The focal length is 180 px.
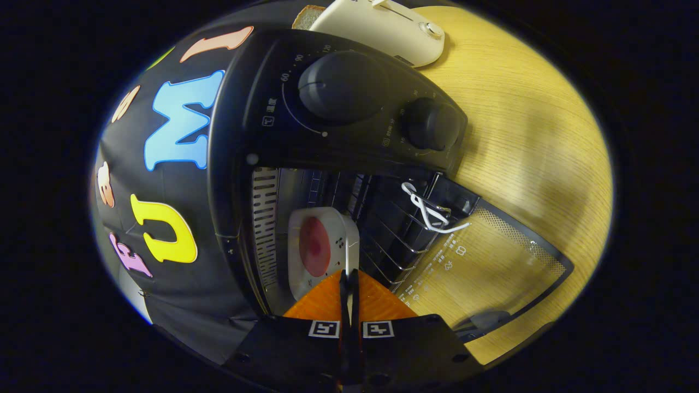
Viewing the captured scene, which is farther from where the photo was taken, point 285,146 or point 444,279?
point 444,279

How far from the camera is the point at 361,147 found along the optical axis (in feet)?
0.269

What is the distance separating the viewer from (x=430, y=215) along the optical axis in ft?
0.380

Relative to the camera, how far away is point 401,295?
0.633 feet

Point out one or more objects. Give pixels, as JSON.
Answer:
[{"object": "wooden tabletop", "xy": [534, 136]}, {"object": "wire rack", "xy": [393, 234]}, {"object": "white cord", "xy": [426, 210]}, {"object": "round red food", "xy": [315, 245]}]

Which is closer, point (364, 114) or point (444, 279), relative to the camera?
point (364, 114)

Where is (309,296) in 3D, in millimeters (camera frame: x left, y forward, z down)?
(29, 95, 73)

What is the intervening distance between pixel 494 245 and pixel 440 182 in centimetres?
8.5

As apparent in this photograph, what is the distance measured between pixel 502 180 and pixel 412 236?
0.101m

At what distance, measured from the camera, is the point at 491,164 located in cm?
12.1

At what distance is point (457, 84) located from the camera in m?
0.139

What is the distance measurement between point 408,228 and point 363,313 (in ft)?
0.300

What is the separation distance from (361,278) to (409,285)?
0.337ft

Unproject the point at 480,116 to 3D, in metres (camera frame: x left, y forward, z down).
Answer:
(-0.131, 0.126, -0.099)

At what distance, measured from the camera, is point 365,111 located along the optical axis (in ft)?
0.201

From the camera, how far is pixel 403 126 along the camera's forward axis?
86 mm

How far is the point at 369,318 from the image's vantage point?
7.2 cm
